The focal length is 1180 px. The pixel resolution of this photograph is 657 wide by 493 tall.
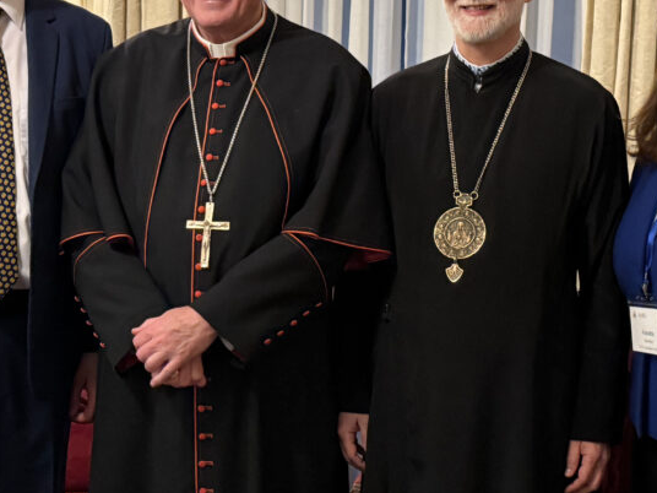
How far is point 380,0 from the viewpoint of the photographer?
4067 mm

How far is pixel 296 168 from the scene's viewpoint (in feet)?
7.54

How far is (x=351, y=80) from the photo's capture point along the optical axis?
2.35m

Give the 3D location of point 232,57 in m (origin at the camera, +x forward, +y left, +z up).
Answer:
(2.37, 0.19, 0.38)

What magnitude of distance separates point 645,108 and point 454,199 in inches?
15.9

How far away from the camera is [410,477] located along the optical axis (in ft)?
7.62

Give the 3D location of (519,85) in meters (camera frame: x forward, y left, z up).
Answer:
(2.34, -0.38, 0.32)

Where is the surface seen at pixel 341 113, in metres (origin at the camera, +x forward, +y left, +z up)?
(2.32, -0.03, 0.26)

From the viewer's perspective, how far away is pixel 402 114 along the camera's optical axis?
239 centimetres

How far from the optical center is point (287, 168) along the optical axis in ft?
7.54

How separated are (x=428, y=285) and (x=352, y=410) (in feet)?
1.11

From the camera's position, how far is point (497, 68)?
233 cm

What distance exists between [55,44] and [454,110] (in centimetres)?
82

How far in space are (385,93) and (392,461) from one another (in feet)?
2.44

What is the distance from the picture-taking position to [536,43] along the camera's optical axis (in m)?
4.04

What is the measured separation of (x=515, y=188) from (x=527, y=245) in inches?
4.5

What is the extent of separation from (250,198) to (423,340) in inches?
17.0

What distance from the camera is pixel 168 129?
2.35m
